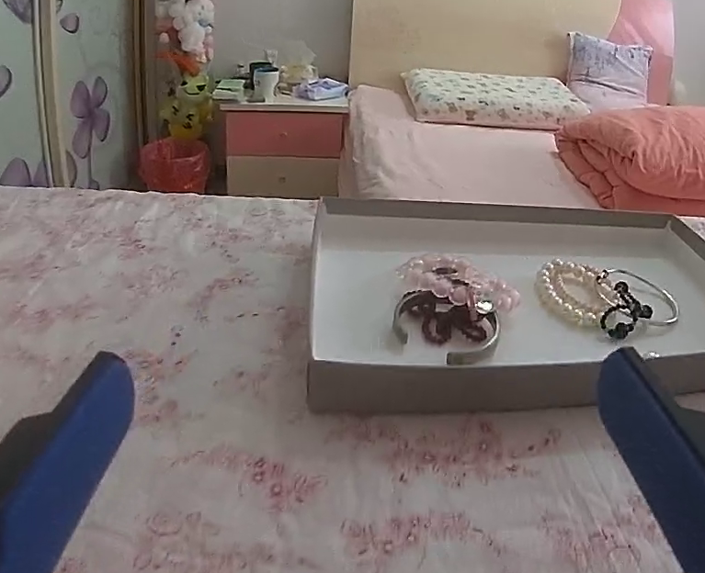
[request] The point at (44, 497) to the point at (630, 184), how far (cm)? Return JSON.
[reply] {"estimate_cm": 140.9}
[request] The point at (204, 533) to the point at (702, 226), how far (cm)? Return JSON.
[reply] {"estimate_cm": 56.7}
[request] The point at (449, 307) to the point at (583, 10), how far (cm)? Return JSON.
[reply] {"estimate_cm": 227.2}
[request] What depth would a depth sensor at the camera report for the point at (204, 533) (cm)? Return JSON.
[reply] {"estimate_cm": 22.2}
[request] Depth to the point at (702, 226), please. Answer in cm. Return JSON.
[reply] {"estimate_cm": 53.2}
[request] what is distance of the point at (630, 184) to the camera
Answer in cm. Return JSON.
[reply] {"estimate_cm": 125.0}
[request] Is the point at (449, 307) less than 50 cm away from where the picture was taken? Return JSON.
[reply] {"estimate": true}
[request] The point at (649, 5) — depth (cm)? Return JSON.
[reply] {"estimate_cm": 206.9}
